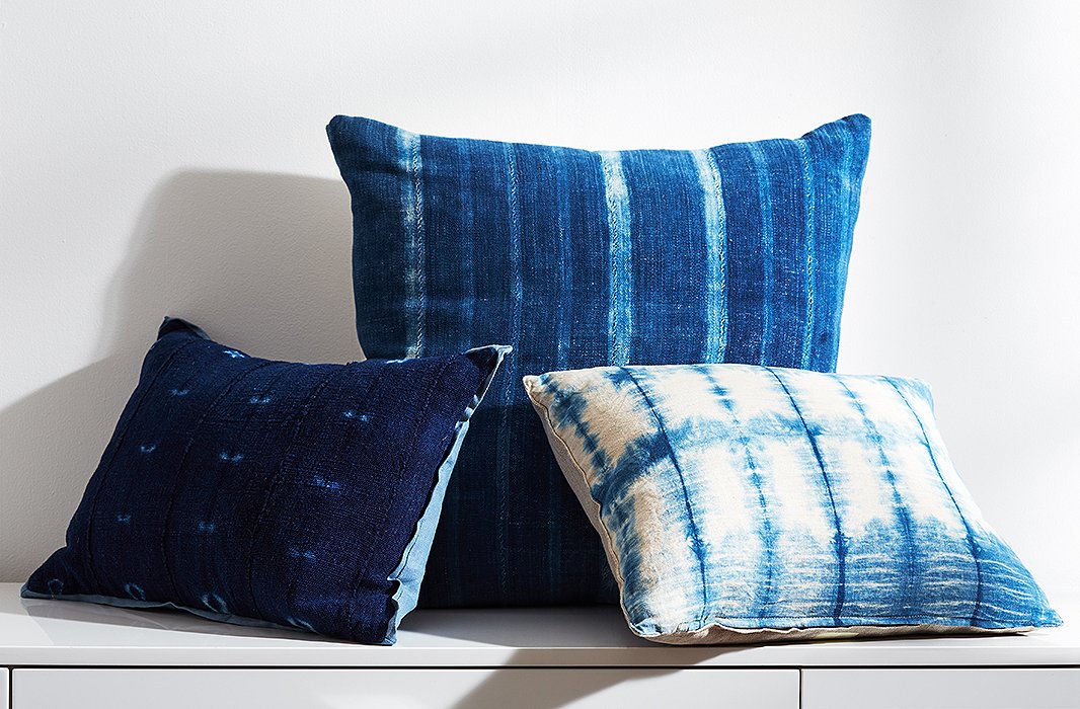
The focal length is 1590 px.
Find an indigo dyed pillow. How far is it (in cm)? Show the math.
Location: (587, 301)
Edges: (371, 352), (867, 129)
Apparent size = sqrt((867 - 371)^2 + (352 - 129)^2) = 544 px
Real size: about 56.9 cm
Distance = focal length * real size / apparent size = 1590 * 56.9 / 544 = 166.3 cm
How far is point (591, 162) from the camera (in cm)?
170.2
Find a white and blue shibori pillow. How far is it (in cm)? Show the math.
Location: (780, 503)
Edges: (546, 429), (1057, 615)
Apparent size = sqrt((1057 - 546)^2 + (615 - 429)^2) = 544 px
Real size: about 50.1 cm
Distance = focal length * real size / apparent size = 1590 * 50.1 / 544 = 146.4 cm
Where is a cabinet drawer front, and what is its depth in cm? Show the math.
Location: (406, 690)
Edges: (12, 685), (795, 690)
Apparent size = sqrt((795 - 12)^2 + (690 - 685)^2) = 783 px
Real size: about 71.5 cm
Distance = focal length * real size / apparent size = 1590 * 71.5 / 783 = 145.2 cm
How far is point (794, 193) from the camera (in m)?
1.70
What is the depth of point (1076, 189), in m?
1.91
